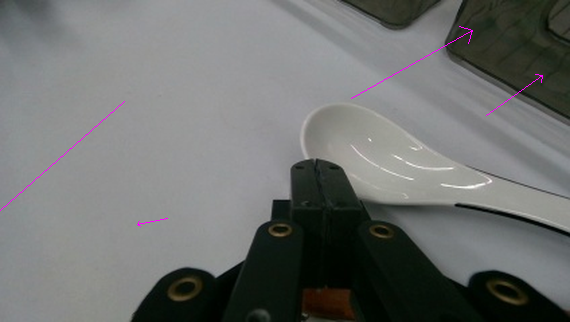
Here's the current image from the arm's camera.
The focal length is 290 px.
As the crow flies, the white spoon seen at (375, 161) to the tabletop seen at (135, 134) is 13.1 cm.
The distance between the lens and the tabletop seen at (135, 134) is 16.4 cm.
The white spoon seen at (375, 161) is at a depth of 10.9 cm.
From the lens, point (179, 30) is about 20.4 cm away.
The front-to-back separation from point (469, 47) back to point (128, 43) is 6.1 cm.
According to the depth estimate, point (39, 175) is 16.1 cm from the camera.
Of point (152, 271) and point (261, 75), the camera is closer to point (152, 271).
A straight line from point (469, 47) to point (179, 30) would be 18.0 cm long.
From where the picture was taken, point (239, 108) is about 16.2 cm away.
